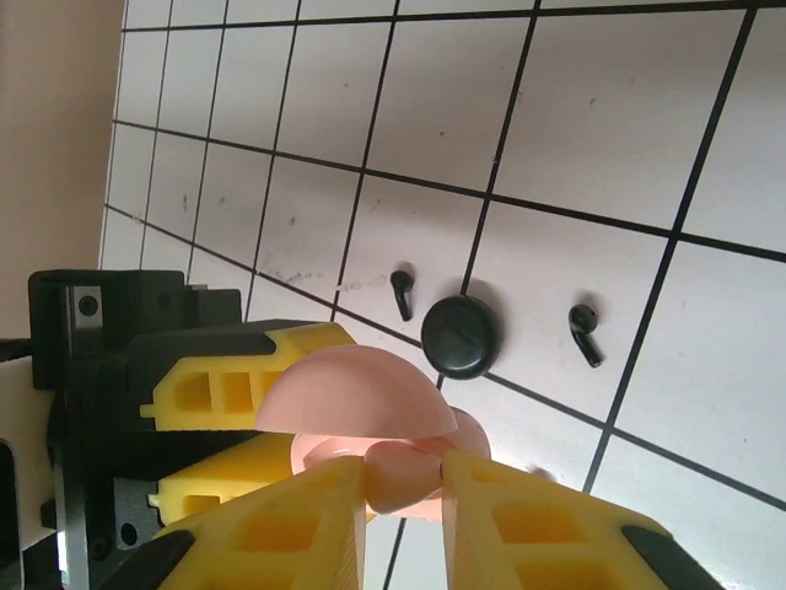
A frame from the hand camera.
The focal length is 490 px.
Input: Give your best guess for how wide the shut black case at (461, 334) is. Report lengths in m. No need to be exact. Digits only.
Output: 0.05
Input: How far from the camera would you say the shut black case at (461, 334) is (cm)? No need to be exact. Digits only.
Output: 28
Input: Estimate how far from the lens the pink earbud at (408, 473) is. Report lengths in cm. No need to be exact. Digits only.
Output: 9
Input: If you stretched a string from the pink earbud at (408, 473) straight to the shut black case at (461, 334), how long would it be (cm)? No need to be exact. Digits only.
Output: 19
